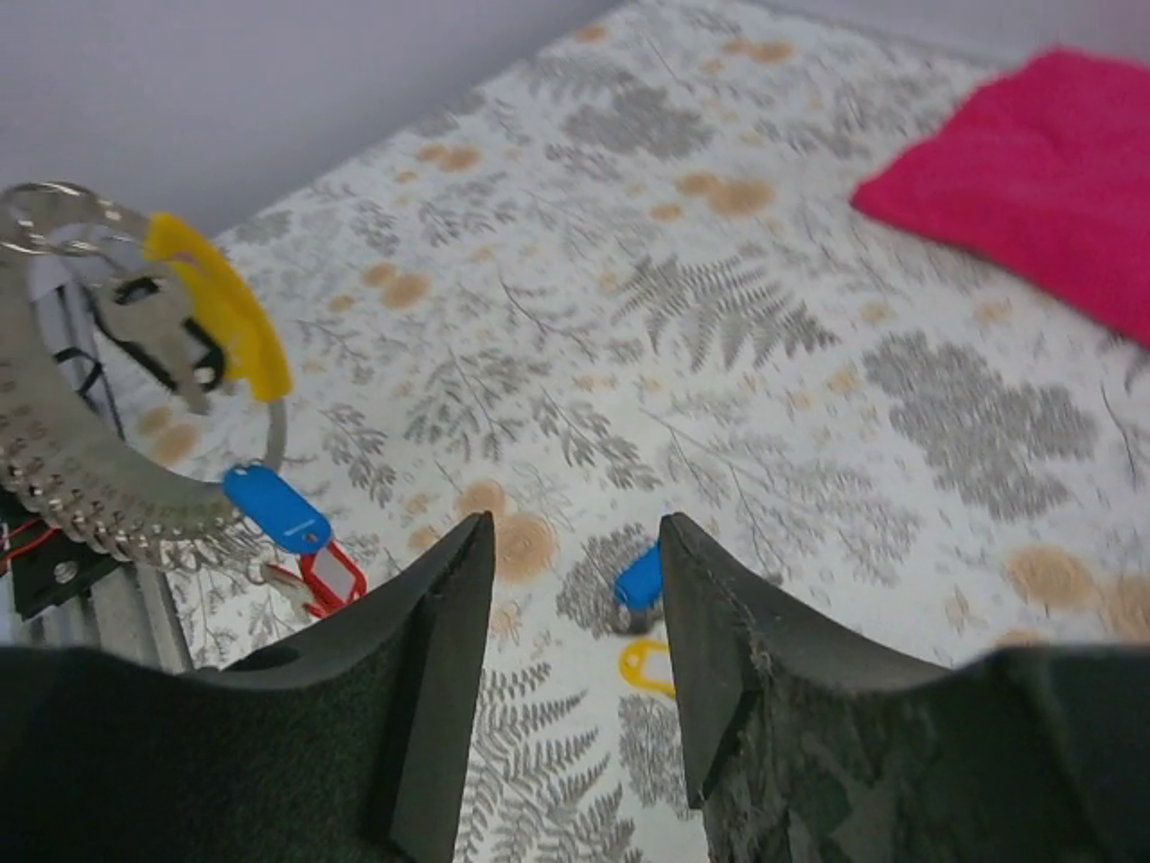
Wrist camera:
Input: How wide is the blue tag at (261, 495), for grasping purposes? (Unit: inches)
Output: 0.7 inches.
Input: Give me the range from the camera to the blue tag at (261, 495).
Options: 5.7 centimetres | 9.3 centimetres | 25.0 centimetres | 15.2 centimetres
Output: 25.0 centimetres
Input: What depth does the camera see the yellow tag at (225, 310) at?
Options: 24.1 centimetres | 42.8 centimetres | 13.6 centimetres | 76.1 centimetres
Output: 24.1 centimetres
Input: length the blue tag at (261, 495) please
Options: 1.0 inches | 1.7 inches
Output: 1.7 inches
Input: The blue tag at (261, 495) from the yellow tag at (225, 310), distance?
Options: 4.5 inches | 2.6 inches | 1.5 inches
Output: 2.6 inches
